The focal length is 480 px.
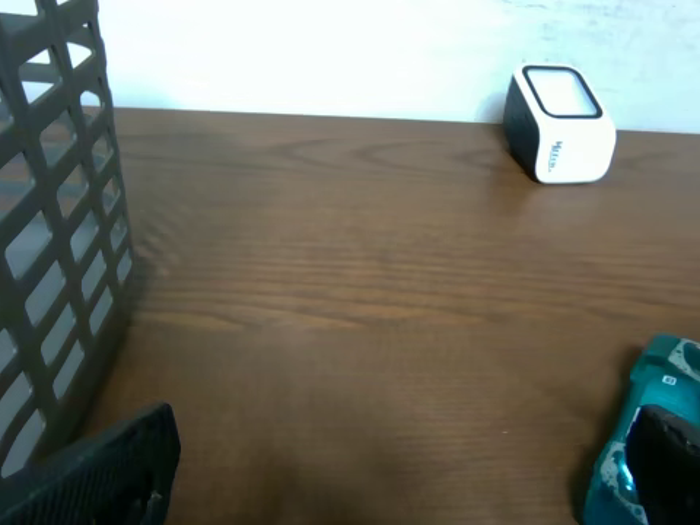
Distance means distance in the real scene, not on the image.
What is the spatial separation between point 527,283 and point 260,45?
38.6cm

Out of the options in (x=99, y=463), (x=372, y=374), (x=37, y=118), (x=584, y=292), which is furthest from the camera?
(x=584, y=292)

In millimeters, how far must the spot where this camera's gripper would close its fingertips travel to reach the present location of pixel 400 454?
163

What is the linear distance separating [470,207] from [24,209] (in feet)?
1.122

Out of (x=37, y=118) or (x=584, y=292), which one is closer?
(x=37, y=118)

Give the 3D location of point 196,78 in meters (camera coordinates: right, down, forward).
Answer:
(-0.170, -0.207, 0.549)

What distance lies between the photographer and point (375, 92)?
561mm

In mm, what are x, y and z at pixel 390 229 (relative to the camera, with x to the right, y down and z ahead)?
(35, -28, 398)

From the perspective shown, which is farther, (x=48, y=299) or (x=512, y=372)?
(x=512, y=372)

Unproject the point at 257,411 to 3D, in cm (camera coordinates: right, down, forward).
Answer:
(-4.9, 8.1, 26.2)

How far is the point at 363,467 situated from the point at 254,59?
458 millimetres

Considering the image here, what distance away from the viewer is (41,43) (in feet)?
0.568

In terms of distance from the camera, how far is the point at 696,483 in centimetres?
6.9

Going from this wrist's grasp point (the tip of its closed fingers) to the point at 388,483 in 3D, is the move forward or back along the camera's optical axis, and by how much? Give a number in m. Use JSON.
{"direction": "forward", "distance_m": 0.137}

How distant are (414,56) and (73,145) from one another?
0.427 m

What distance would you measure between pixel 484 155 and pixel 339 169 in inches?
6.58

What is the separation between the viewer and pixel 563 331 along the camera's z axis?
12.29 inches

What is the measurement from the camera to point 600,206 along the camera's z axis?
0.442m

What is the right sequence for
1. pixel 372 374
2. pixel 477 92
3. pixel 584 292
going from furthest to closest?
pixel 477 92
pixel 584 292
pixel 372 374

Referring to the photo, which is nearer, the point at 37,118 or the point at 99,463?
the point at 99,463

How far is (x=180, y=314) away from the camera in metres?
0.317

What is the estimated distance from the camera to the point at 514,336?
1.013 ft

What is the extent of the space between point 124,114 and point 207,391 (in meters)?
0.405

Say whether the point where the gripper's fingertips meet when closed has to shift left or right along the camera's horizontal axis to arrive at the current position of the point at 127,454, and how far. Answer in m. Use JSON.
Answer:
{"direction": "left", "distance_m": 0.048}

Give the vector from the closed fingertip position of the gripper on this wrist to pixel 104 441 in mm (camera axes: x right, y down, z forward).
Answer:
(-50, -4, -12)

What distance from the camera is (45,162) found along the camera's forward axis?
0.181 metres

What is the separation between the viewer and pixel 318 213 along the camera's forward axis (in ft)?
1.356
